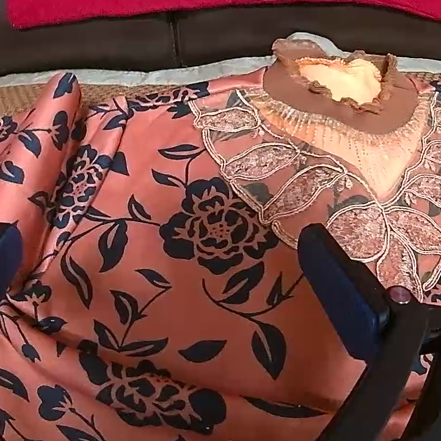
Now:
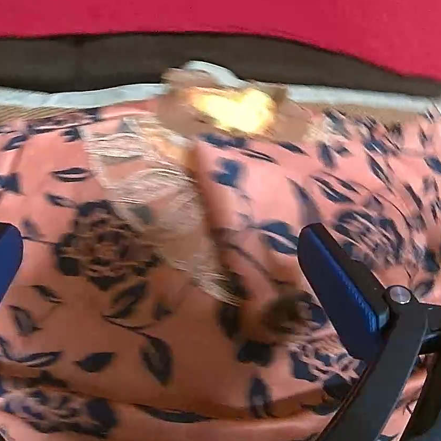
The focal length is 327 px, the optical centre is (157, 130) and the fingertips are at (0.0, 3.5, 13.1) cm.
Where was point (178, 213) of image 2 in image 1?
[295, 189]
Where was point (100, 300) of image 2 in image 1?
[212, 285]
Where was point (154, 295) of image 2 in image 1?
[271, 278]
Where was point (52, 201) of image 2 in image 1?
[159, 180]
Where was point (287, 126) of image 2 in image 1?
[398, 97]
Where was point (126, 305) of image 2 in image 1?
[240, 289]
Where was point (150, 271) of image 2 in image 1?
[266, 252]
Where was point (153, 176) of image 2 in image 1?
[268, 150]
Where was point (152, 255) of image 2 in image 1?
[268, 235]
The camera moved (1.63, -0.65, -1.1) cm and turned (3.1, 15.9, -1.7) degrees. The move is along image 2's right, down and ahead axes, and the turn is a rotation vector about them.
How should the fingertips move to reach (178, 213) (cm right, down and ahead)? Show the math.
In image 1: (295, 189)
Lens distortion: too large to triangulate
Estimated depth: about 21.6 cm
Right of the camera = (x - centre x) * depth / focal length = (178 - 157) * 21.6 / 327 = 1.4 cm
Down from the camera = (y - centre y) * depth / focal length = (213 - 130) * 21.6 / 327 = 5.5 cm
Offset = (right, down, depth) - fingertips = (1.4, 5.5, 21.6) - (0.0, 3.5, 13.1) = (1.4, 2.0, 8.5) cm
Between the fingers? no
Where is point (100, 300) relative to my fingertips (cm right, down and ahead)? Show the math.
In image 1: (212, 285)
Lens distortion: too large to triangulate
Estimated depth: about 17.8 cm
Right of the camera: about -3.5 cm
Down from the camera: about 10.4 cm
Offset = (right, down, depth) - fingertips = (-3.5, 10.4, 17.8) - (0.0, 3.5, 13.1) = (-3.5, 6.9, 4.7) cm
Between the fingers? no
